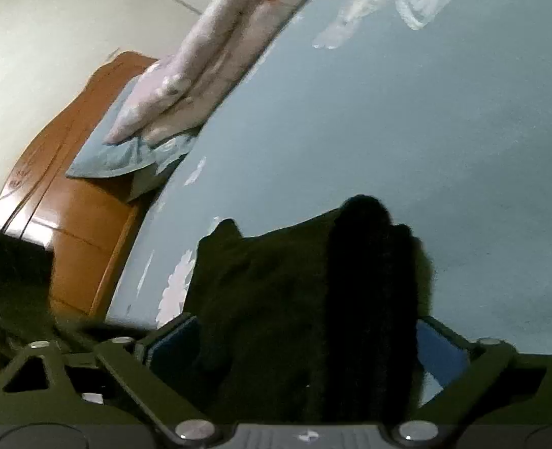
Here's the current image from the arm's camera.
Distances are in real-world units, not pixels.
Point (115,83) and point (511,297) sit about two hundred six centimetres from each other.
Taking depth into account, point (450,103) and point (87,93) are one hundred ninety-five centimetres apart.
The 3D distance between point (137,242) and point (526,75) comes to one hundred forty-four centimetres.
